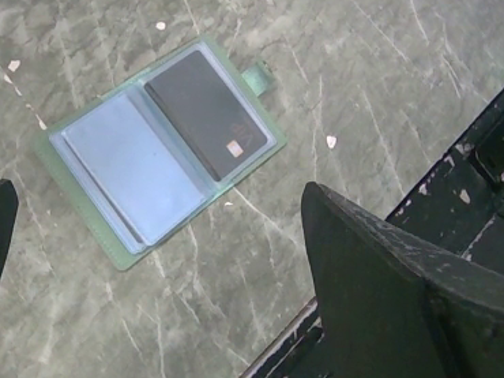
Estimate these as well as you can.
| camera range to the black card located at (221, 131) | 38.1 centimetres |
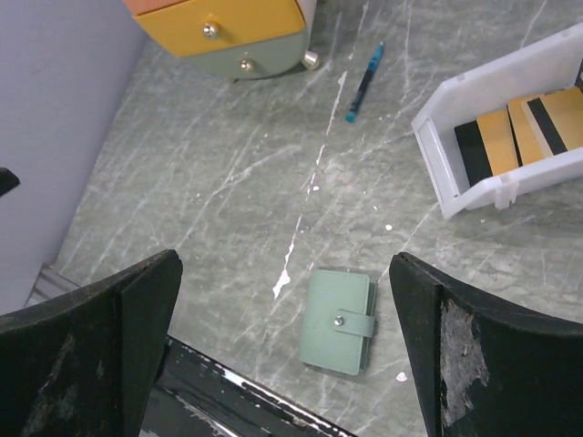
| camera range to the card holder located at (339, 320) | 38.6 centimetres |
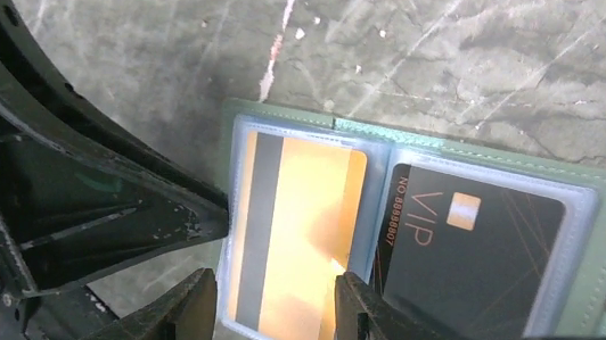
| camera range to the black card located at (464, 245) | 14.9 centimetres |
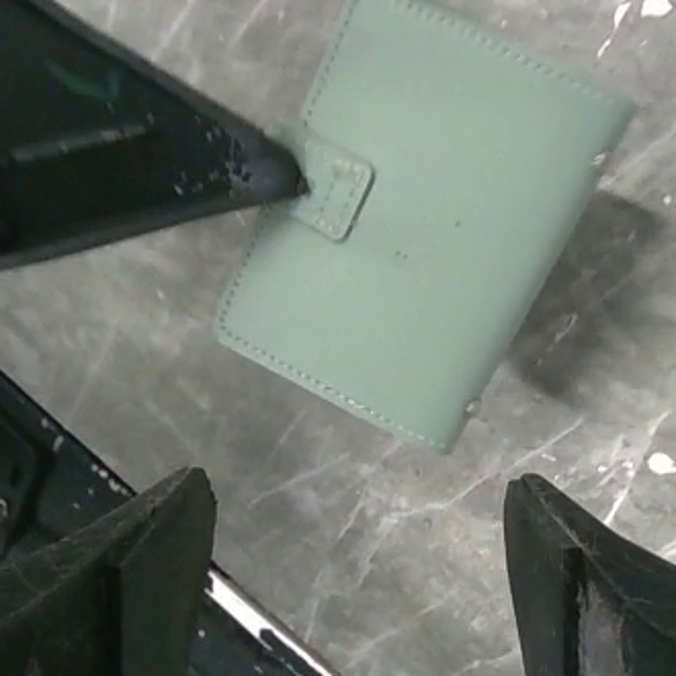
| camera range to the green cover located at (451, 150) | 20.0 centimetres |
